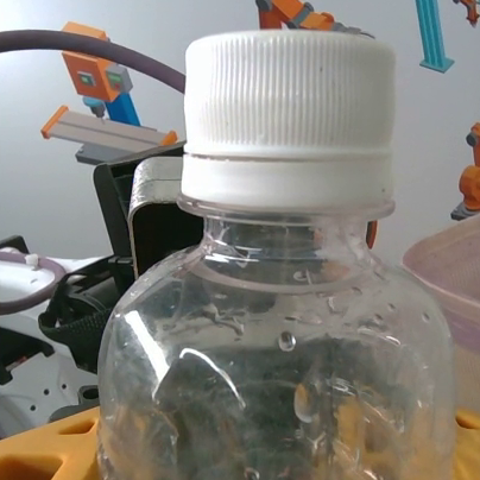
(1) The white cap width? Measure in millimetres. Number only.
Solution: 29
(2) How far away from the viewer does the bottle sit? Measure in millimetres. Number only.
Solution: 61
